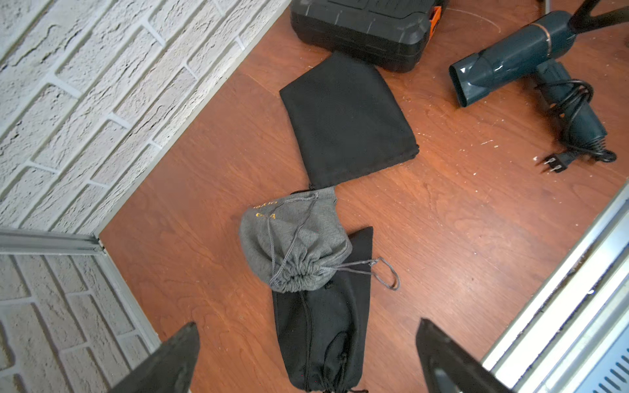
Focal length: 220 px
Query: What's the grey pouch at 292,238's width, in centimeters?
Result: The grey pouch at 292,238: about 14.0 cm.
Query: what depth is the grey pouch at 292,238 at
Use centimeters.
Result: Depth: 26.7 cm.
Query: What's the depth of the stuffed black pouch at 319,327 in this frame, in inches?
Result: It's roughly 12.1 in from the lens.
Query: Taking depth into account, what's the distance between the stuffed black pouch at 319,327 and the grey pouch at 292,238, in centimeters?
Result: Around 13.2 cm.
